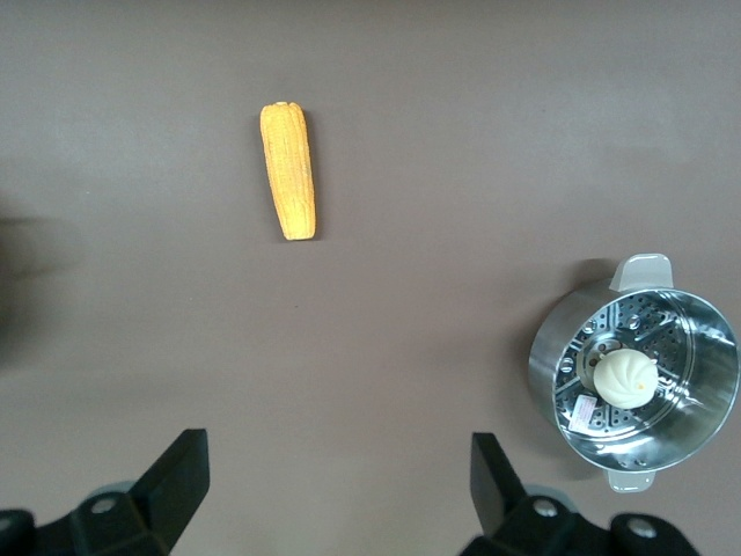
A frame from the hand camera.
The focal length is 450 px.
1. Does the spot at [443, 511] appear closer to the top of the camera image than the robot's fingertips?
no
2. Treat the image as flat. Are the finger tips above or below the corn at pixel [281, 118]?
below
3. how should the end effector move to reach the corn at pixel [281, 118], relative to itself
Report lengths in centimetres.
left by 8.6, up by 19.7, forward by 35.3
